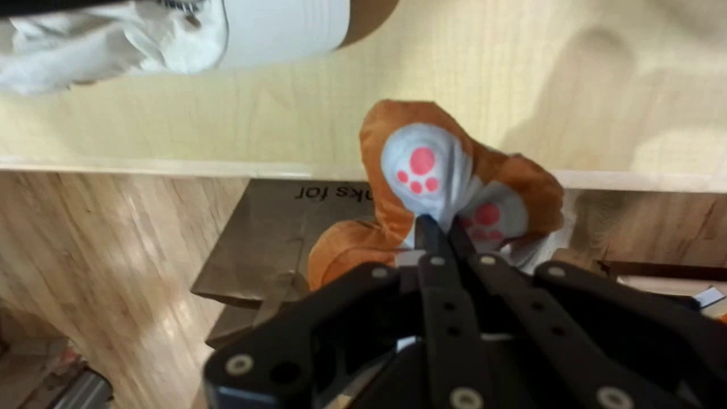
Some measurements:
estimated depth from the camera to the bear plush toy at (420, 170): 0.15 m.
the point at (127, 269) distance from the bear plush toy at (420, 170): 1.94 m.
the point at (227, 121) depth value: 0.36 m.
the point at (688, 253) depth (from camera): 1.34 m.
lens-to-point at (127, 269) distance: 1.77 m.
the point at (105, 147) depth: 0.39 m.
